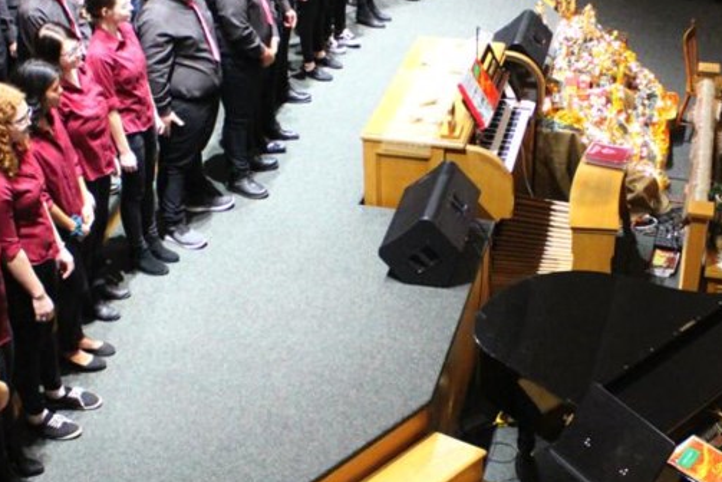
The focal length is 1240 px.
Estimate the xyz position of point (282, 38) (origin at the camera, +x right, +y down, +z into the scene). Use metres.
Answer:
(-0.42, -1.09, 6.60)

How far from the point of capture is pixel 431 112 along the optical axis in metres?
6.22

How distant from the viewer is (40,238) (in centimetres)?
443

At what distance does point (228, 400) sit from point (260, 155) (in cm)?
195

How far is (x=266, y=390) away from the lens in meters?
4.97

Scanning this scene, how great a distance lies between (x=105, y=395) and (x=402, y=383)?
118 cm

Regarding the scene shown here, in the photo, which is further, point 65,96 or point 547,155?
point 547,155

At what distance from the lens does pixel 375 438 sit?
15.8 ft

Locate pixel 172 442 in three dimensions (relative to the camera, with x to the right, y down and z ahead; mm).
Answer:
(-704, 753, 4713)

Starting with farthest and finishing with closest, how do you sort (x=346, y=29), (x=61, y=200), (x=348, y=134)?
(x=346, y=29)
(x=348, y=134)
(x=61, y=200)

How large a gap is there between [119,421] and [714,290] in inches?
113

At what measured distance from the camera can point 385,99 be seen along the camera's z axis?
637 cm

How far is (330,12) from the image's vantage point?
25.2 feet

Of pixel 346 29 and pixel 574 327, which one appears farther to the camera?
pixel 346 29

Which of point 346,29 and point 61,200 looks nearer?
point 61,200

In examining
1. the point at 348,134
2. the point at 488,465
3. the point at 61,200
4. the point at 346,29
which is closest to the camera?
the point at 61,200

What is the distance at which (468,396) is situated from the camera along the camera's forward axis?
230 inches

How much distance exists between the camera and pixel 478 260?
574 centimetres

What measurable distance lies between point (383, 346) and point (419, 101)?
1615 mm

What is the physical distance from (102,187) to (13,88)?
3.29 ft

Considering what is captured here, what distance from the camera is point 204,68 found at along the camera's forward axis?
5.65 meters

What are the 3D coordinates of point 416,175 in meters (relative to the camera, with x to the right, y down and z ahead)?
(0.27, -0.32, 6.08)

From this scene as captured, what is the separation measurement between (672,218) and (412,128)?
186 centimetres
